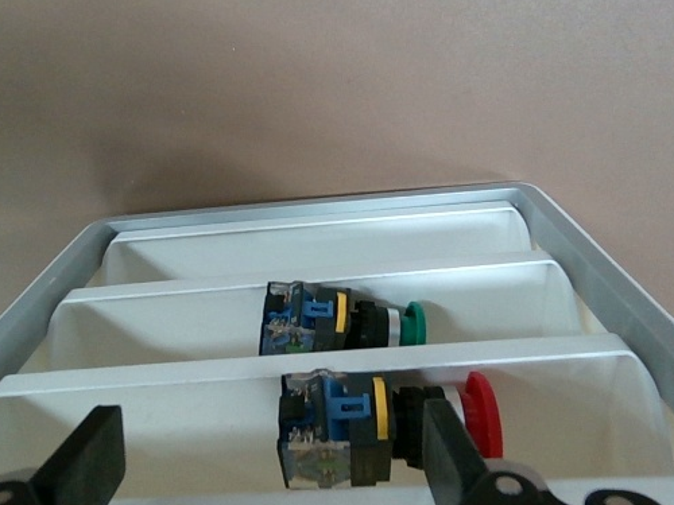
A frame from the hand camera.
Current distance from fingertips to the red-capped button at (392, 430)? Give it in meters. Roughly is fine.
0.04 meters
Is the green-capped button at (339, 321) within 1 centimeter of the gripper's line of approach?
no
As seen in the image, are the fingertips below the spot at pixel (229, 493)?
no
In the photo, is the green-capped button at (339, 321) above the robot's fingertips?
yes
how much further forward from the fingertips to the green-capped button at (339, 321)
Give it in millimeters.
75 millimeters
